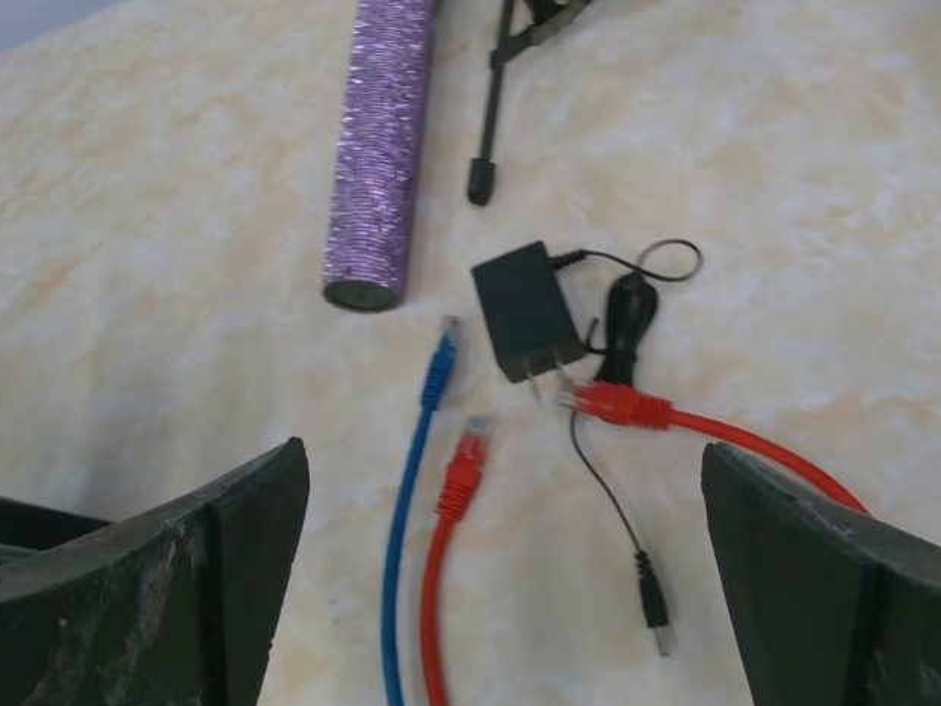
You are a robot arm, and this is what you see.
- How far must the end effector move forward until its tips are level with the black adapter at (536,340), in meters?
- 0.097 meters
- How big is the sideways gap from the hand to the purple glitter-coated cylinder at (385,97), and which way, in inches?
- 2.5 inches to the left
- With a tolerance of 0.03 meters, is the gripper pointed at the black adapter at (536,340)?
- no
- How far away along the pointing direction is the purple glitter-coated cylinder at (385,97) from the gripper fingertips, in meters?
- 0.231 meters
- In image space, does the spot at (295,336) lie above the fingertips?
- yes
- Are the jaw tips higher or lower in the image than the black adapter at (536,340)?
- lower
